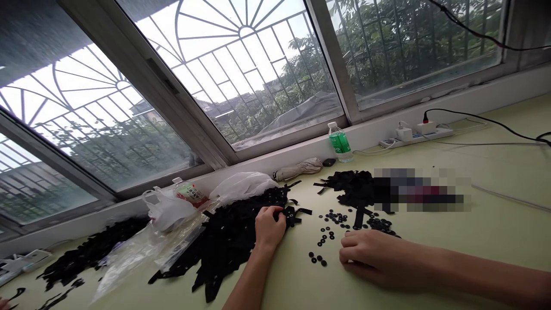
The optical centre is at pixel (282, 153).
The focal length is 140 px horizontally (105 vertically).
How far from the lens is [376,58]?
125.3cm

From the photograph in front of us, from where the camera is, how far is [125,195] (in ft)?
2.770

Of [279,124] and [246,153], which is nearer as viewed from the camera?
[246,153]

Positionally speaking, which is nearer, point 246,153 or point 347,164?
point 347,164

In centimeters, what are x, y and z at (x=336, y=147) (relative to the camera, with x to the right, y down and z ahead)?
(22.1, -3.3, 56.7)

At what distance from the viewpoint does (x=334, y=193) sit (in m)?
0.425

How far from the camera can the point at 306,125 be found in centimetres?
84.3

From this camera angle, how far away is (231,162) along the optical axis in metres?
0.765

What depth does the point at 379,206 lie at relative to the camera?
0.327 metres

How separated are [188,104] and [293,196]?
709 mm

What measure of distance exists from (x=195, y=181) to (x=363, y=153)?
806mm

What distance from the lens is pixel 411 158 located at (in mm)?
476

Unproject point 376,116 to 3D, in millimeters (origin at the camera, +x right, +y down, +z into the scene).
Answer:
(467, -247, 688)

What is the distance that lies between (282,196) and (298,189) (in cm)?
6.9

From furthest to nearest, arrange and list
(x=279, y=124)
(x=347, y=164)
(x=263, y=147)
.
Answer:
(x=279, y=124) > (x=263, y=147) > (x=347, y=164)

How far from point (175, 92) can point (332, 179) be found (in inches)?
32.68

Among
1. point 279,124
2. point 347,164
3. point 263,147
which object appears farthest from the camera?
point 279,124

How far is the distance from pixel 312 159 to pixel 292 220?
12.48 inches

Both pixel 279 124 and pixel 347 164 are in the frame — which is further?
pixel 279 124

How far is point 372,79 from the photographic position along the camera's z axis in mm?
1481

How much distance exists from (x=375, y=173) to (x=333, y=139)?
21.5cm

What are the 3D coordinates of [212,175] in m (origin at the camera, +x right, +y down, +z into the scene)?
(-0.352, 0.145, 0.684)

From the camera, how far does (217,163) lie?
2.353ft
